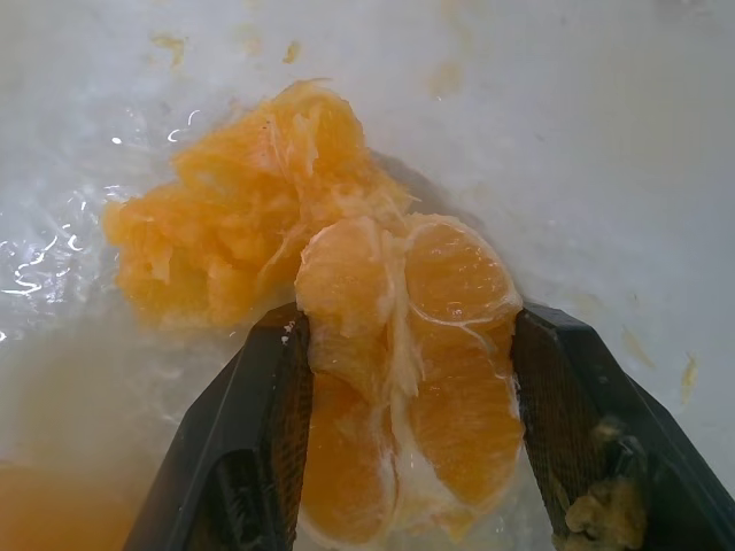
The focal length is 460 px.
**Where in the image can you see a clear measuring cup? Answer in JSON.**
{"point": null}

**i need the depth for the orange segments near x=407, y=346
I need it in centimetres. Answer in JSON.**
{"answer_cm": 9.0}

